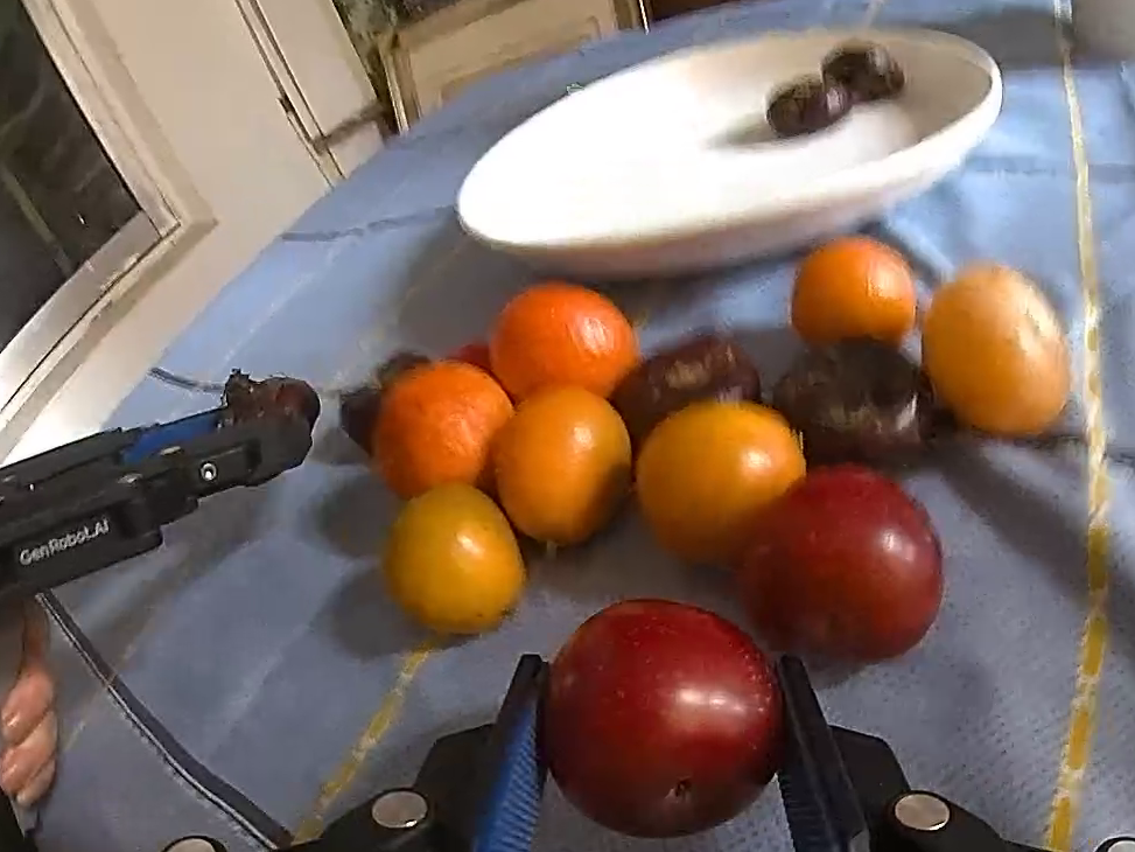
Please work out how wide the red fruit @ column 664, row 713 is.
37 mm
